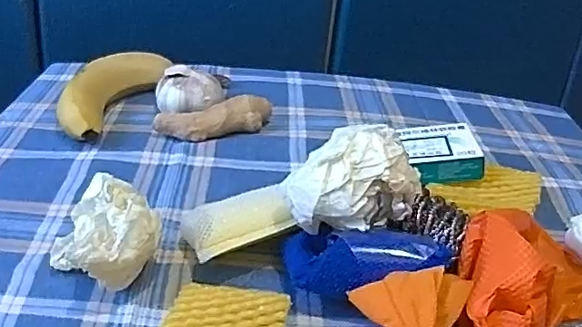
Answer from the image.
the banana is the destination; in depth from the camera, the white tissue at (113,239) goes farther
In image terms, the vertical direction the white tissue must move to reach the banana is up.
